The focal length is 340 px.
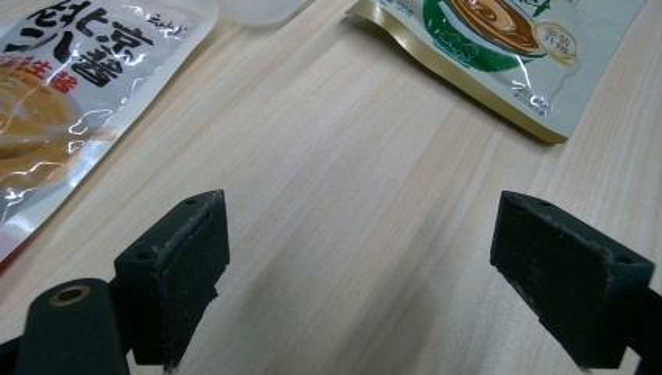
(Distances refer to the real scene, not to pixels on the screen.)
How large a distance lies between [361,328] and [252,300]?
3.9 cm

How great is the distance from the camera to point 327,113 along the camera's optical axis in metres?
0.156

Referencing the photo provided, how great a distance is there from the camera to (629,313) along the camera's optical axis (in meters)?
0.064

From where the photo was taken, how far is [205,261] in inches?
3.13

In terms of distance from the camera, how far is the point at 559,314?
0.245 ft

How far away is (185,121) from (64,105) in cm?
4.4

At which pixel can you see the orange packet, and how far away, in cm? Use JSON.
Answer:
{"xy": [71, 100], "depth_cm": 13.5}

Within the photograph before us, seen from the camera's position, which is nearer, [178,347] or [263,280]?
[178,347]

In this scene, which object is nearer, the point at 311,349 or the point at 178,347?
the point at 178,347

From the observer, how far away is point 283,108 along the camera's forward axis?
156mm

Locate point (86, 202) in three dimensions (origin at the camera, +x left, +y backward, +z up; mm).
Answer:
(95, -131, -6)

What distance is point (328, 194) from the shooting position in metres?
0.137

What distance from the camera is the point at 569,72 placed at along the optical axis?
168 millimetres

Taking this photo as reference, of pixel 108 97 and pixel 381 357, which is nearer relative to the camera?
pixel 381 357

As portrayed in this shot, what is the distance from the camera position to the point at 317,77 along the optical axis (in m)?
0.166

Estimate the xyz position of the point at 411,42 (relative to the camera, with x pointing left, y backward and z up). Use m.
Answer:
(-0.039, -0.166, 0.071)

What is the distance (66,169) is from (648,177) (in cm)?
24.0
